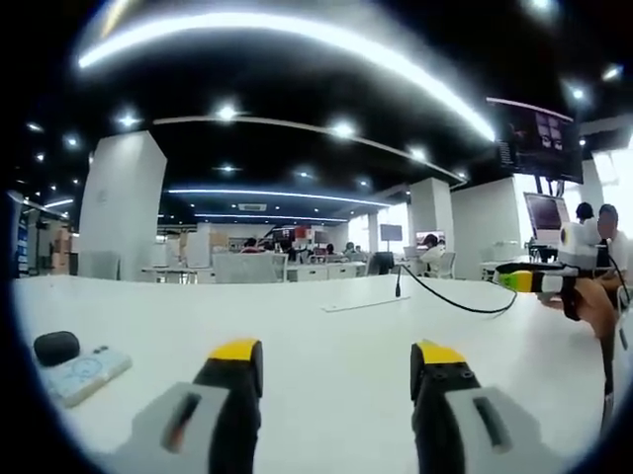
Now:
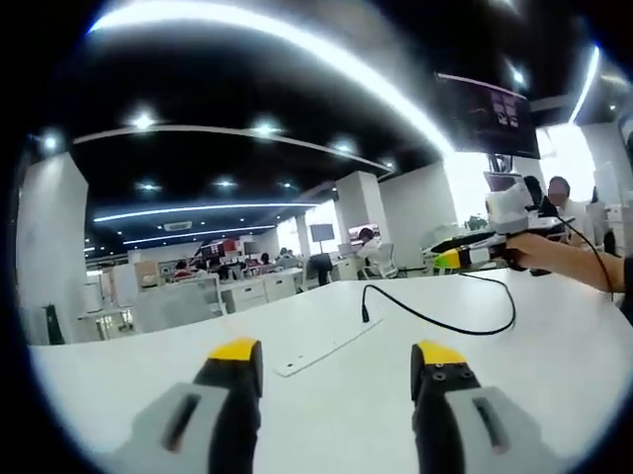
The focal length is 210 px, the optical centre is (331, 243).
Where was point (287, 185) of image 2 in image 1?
[362, 183]
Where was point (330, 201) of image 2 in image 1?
[403, 204]
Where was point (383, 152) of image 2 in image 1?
[456, 162]
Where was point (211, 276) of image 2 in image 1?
[280, 254]
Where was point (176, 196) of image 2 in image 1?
[253, 180]
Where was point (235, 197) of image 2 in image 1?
[311, 189]
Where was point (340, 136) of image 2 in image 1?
[415, 143]
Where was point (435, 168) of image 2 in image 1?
[507, 183]
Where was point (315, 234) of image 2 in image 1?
[384, 233]
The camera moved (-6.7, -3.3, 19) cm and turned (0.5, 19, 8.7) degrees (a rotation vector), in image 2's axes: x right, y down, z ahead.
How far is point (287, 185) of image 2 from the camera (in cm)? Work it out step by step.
Same point in image 1: (362, 183)
Lens distortion: small
Without the rotation = (362, 183) rotated by (-0.5, -19, -8.7) degrees = (282, 186)
Parallax in x = 282 - 287 = -5 px, too small to triangulate
Estimated depth ≈ 499.0 cm
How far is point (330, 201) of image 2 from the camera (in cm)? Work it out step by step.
Same point in image 1: (403, 204)
Lens distortion: small
Without the rotation = (403, 204) rotated by (-0.5, -19, -8.7) degrees = (325, 203)
Parallax in x = 325 - 330 = -5 px, too small to triangulate
Estimated depth ≈ 628.0 cm
